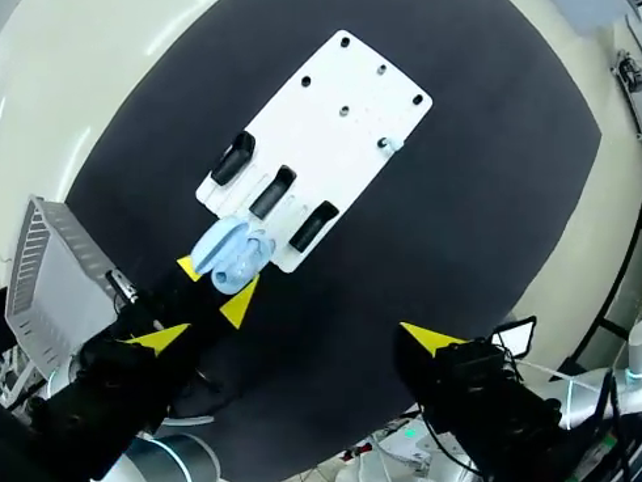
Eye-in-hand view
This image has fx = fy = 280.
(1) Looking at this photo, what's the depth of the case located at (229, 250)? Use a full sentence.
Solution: The case located at (229, 250) has a depth from the camera of 0.17 m.
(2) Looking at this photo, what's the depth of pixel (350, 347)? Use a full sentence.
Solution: Pixel (350, 347) has a depth from the camera of 0.36 m.
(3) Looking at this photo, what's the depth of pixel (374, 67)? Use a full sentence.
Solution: Pixel (374, 67) has a depth from the camera of 0.30 m.
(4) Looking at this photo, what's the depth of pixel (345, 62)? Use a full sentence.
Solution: Pixel (345, 62) has a depth from the camera of 0.30 m.
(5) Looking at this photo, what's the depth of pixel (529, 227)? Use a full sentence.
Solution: Pixel (529, 227) has a depth from the camera of 0.35 m.
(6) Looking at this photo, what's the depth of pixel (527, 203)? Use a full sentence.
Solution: Pixel (527, 203) has a depth from the camera of 0.34 m.
